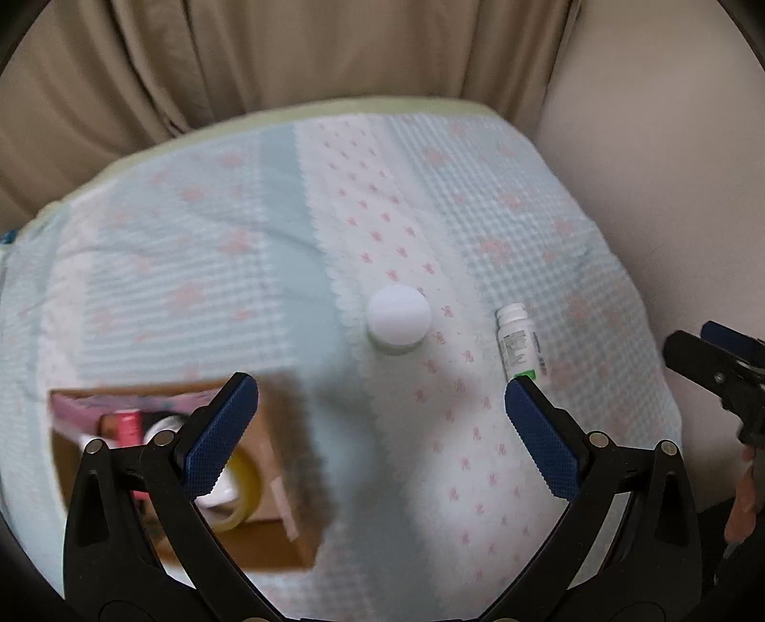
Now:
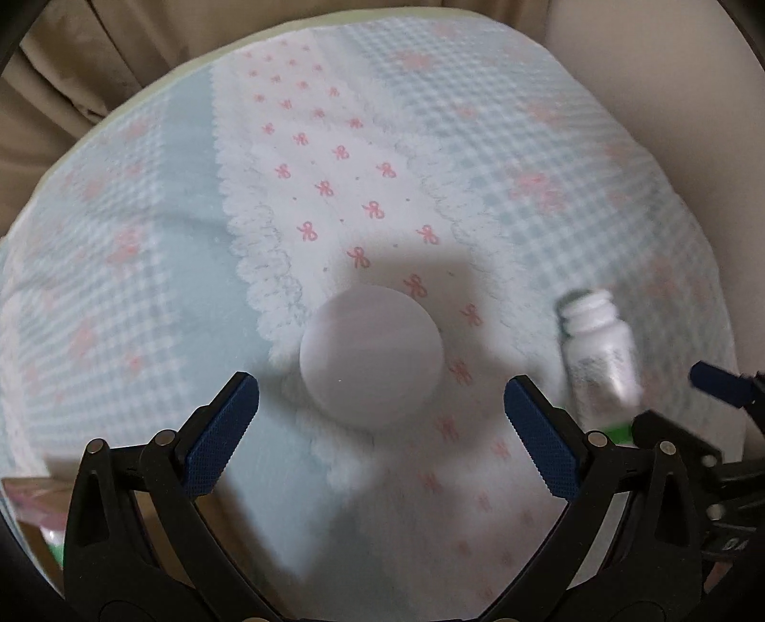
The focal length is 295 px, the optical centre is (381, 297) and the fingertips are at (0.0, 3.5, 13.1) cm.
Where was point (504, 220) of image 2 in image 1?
[470, 265]
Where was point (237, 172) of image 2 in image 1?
[322, 215]
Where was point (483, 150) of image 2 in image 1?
[464, 225]
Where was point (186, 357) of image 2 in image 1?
[286, 314]
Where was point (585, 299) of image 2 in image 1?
[509, 306]
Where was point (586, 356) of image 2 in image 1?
[506, 335]
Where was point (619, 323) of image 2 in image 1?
[527, 319]
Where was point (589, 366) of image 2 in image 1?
[507, 339]
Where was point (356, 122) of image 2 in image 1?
[394, 199]
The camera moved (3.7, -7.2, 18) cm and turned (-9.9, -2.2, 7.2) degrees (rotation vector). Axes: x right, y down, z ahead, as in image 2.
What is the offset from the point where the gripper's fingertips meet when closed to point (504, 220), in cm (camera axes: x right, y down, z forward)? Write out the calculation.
Same point in image 1: (470, 265)
Lens distortion: too large to triangulate
Depth ≈ 21.1 cm
Right of the camera ≈ 9.6 cm
Down from the camera ≈ -6.1 cm
From the fingertips = (right, down, depth) - fingertips = (9.6, -6.1, 21.1) - (0.0, 3.5, 13.1) = (9.6, -9.6, 8.0) cm
Between the fingers? no
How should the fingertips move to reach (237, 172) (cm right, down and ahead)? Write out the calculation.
Same point in image 1: (322, 215)
Lens distortion: too large to triangulate
Depth ≈ 22.5 cm
Right of the camera ≈ -12.9 cm
Down from the camera ≈ -11.3 cm
From the fingertips = (right, down, depth) - fingertips = (-12.9, -11.3, 22.5) - (0.0, 3.5, 13.1) = (-12.9, -14.8, 9.4) cm
Between the fingers? no
